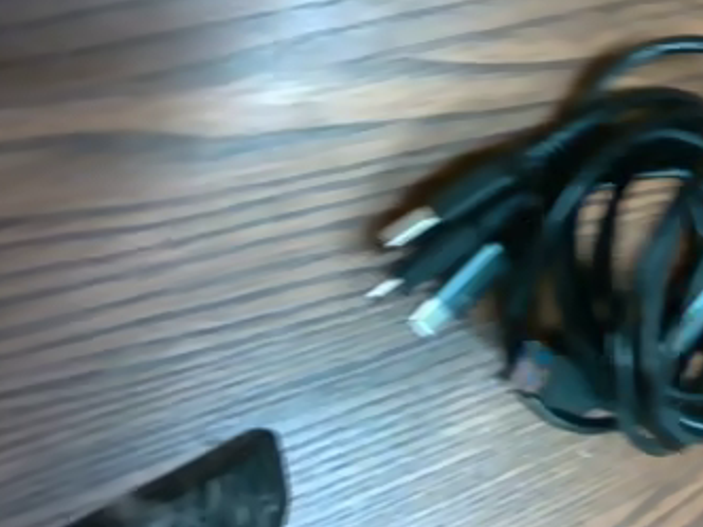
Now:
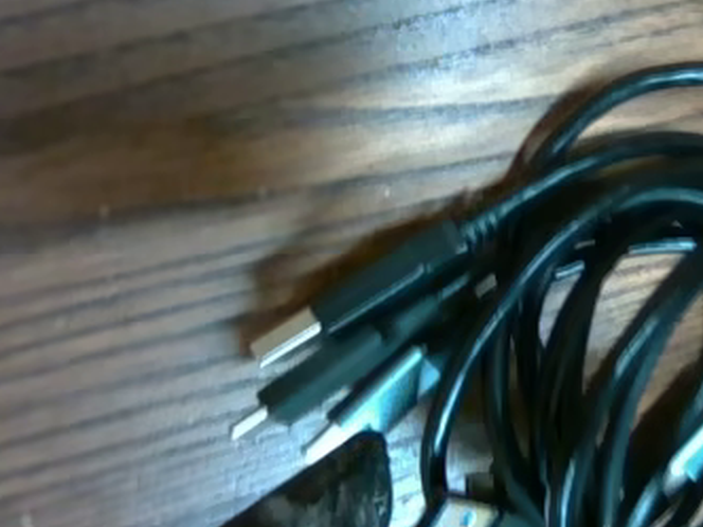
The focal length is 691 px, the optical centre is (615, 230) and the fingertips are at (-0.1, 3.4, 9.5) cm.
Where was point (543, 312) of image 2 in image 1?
[583, 220]
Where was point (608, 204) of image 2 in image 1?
[632, 137]
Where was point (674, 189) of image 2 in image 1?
[671, 129]
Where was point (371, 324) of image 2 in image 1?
[467, 220]
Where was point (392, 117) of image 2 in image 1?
[470, 70]
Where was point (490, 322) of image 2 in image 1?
[551, 220]
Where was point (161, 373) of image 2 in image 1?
[303, 259]
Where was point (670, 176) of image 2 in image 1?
[668, 120]
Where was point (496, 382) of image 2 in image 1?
[554, 264]
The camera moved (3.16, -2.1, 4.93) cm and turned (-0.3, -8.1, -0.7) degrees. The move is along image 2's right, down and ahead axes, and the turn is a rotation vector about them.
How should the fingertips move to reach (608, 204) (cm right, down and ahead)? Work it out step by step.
In image 1: (632, 137)
Lens distortion: small
Without the rotation = (632, 137) rotated by (0.3, 8.1, 0.7) degrees = (732, 133)
Disparity in x = 732 - 608 = 124 px
Pixels from centre = 732 - 615 = 117 px
Depth = (focal length * move right - pixels from centre * move ahead) / disparity = (691 * 3.16 - 117 * 4.93) / 124 = (2183.56 - 576.81) / 124 = 1606.75 / 124 = 13.0 cm
Right of the camera = (x - centre x) * depth / focal length = (608 - 615) * 13.0 / 691 = -0.1 cm
Down from the camera = (y - centre y) * depth / focal length = (204 - 230) * 13.0 / 691 = -0.5 cm
Offset = (right, down, depth) - fingertips = (-0.1, -0.5, 13.0) - (-0.1, 3.4, 9.5) = (0.0, -3.9, 3.5) cm
Would the fingertips close on that exact spot? no
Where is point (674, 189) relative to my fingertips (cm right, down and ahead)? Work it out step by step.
In image 1: (671, 129)
Lens distortion: small
Without the rotation = (671, 129) rotated by (0.3, 8.1, 0.7) degrees = (773, 124)
Disparity in x = 773 - 674 = 99 px
Pixels from centre = 773 - 615 = 158 px
Depth = (focal length * move right - pixels from centre * move ahead) / disparity = (691 * 3.16 - 158 * 4.93) / 99 = (2183.56 - 778.94) / 99 = 1404.62 / 99 = 14.2 cm
Right of the camera = (x - centre x) * depth / focal length = (674 - 615) * 14.2 / 691 = 1.2 cm
Down from the camera = (y - centre y) * depth / focal length = (189 - 230) * 14.2 / 691 = -0.8 cm
Offset = (right, down, depth) - fingertips = (1.2, -0.8, 14.2) - (-0.1, 3.4, 9.5) = (1.3, -4.2, 4.7) cm
Would the fingertips close on that exact spot? no
